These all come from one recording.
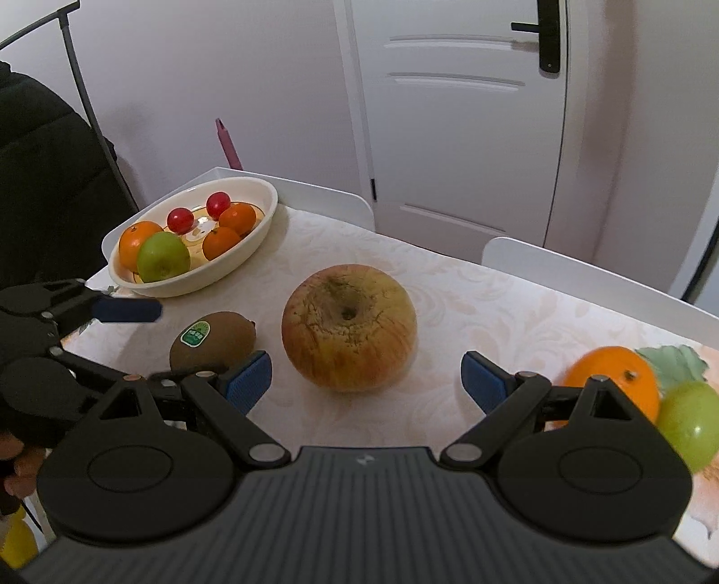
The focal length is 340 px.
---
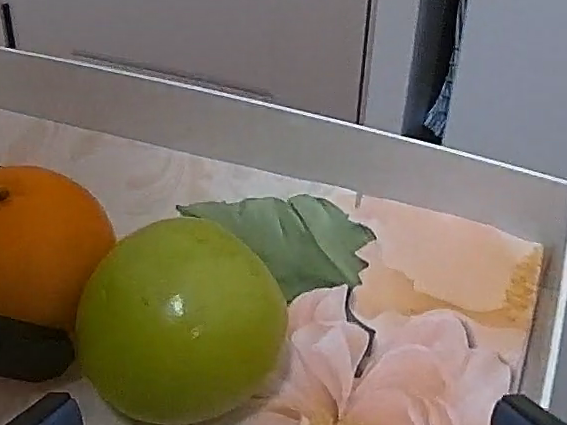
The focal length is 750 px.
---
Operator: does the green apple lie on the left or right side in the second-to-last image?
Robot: left
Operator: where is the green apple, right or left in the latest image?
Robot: left
